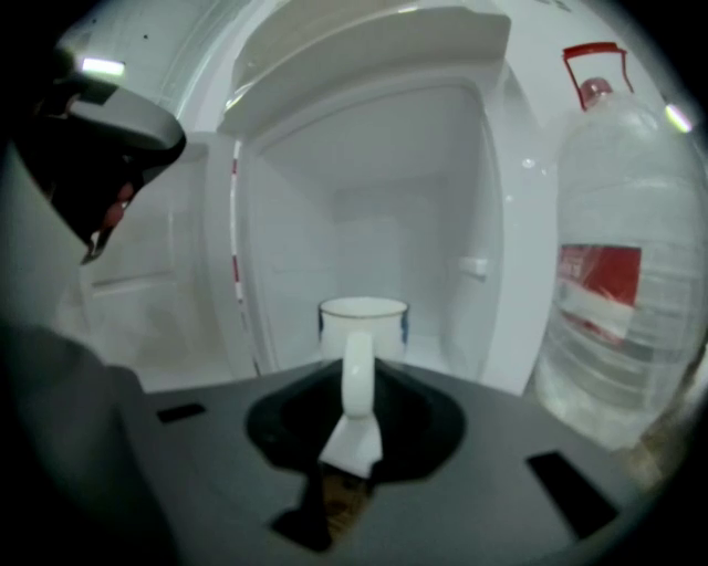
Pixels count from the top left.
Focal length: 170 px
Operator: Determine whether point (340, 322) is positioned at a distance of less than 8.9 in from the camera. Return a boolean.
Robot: true
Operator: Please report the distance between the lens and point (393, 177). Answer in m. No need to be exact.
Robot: 0.24 m
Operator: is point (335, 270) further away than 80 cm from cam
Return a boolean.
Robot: false
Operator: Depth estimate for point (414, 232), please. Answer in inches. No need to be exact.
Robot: 10 in
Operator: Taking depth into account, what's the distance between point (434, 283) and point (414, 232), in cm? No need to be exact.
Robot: 9 cm
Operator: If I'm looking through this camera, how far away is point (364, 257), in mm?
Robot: 295 mm
